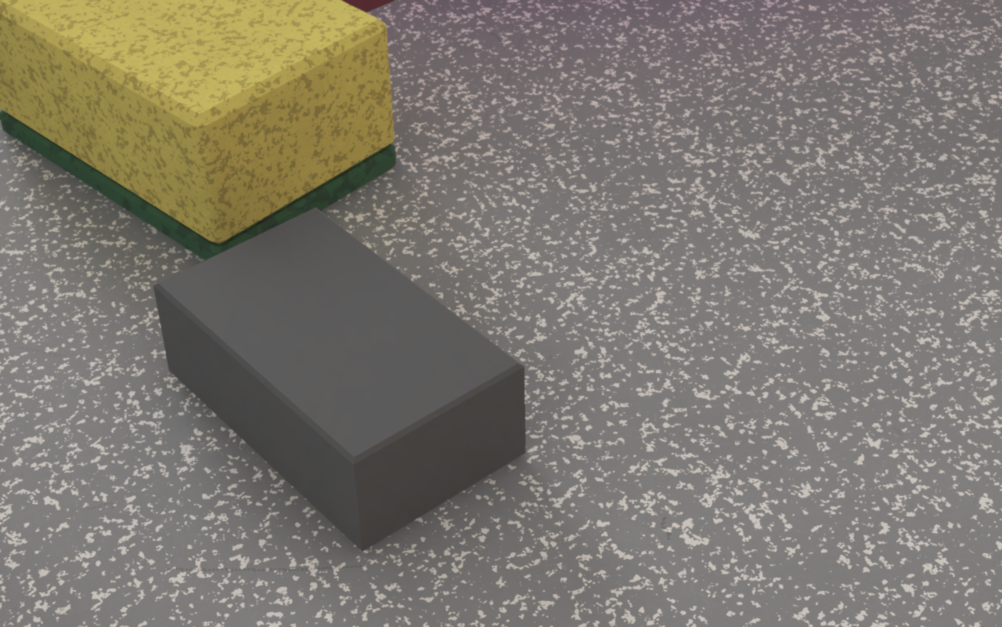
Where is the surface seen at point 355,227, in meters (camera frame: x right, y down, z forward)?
(-0.033, -0.020, 0.410)

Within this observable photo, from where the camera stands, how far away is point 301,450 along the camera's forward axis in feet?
1.09

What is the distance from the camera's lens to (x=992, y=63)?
18.05 inches

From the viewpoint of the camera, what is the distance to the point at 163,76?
0.39 metres

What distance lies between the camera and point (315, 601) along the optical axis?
0.32 m

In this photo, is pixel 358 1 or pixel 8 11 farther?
pixel 358 1

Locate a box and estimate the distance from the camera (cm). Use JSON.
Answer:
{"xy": [343, 375], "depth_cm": 33.4}

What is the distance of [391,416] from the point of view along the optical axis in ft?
1.07

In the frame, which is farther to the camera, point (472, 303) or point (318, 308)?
point (472, 303)

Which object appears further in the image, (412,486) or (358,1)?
(358,1)

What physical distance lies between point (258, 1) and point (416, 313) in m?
0.10

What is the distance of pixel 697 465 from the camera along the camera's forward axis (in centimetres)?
34.8

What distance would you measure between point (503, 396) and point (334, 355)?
33 mm

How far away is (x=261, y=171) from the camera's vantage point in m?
0.39

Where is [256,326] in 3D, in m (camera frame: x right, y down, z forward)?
(-0.047, 0.002, 0.346)

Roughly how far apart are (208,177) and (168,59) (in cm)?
3.0

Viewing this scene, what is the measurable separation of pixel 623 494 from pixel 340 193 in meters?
0.11

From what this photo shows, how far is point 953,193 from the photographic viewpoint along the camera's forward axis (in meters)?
0.41
